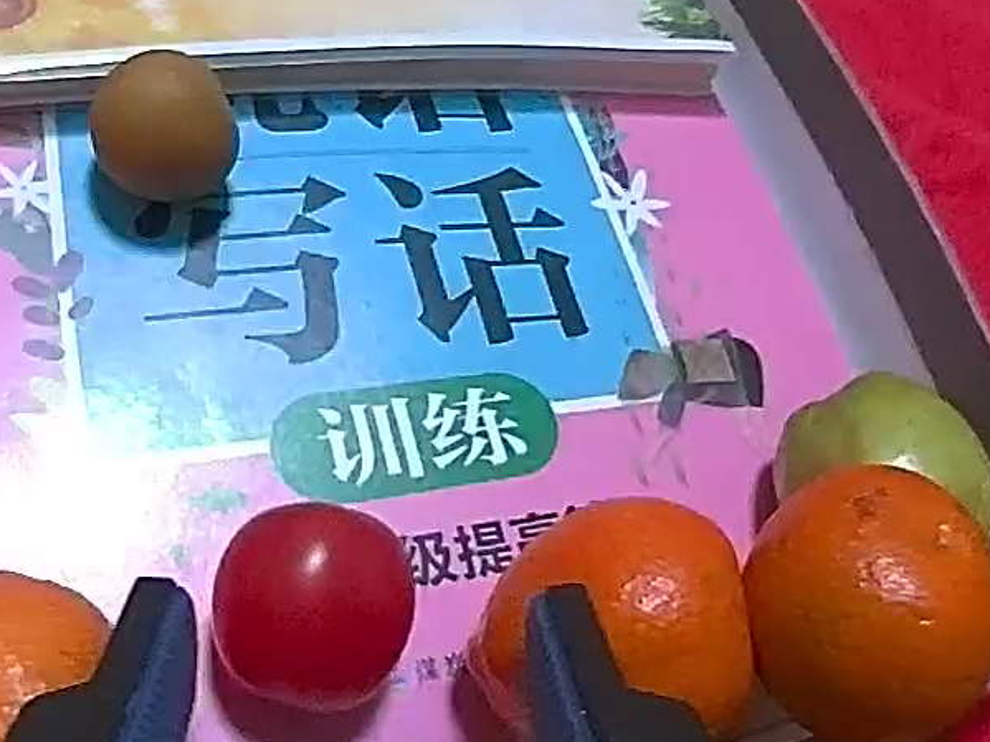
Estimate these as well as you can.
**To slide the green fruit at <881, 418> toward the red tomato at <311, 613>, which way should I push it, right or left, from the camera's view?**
left

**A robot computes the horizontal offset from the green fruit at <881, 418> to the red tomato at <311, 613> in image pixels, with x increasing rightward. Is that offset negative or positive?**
negative

